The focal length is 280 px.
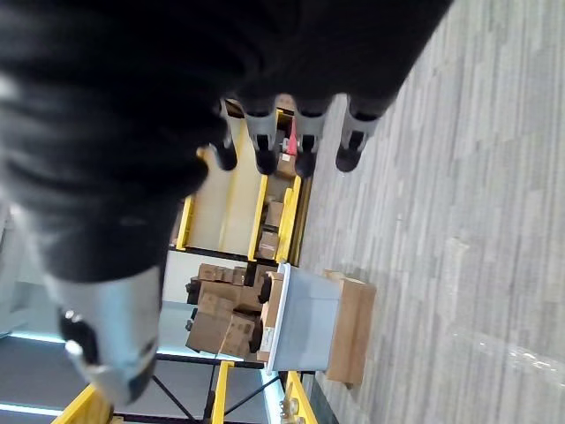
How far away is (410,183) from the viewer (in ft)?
3.897

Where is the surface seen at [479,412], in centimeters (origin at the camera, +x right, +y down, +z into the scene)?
(55.5, 49.6, 71.8)

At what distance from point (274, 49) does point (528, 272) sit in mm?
866

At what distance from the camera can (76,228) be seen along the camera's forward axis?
9.0 centimetres

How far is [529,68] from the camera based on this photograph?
0.726 m

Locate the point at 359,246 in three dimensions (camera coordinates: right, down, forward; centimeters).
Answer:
(51.8, 13.2, 157.8)

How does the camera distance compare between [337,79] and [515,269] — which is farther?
[515,269]

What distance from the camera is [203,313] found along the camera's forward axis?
2.290 metres

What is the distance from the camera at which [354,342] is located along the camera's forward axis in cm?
131.9

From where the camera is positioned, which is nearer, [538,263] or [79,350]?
[79,350]

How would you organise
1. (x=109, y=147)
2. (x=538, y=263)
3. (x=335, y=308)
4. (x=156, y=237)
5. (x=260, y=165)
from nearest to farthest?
(x=109, y=147), (x=156, y=237), (x=260, y=165), (x=538, y=263), (x=335, y=308)

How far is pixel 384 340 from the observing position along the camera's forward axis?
3.953 feet

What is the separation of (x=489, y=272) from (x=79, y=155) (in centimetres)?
96.5

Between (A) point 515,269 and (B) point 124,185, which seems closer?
(B) point 124,185

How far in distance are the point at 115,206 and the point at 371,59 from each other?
9.2 centimetres

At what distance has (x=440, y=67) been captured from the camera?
1.103 m

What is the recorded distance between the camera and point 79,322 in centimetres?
11.2

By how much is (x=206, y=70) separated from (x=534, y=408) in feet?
2.971

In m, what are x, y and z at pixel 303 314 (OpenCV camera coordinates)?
(0.160, 0.422, 1.294)

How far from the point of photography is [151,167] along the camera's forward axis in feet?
0.311

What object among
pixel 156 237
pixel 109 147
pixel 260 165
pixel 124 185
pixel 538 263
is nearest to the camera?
pixel 109 147

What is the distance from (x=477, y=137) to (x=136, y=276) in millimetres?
1084

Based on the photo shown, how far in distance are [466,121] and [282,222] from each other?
2052mm
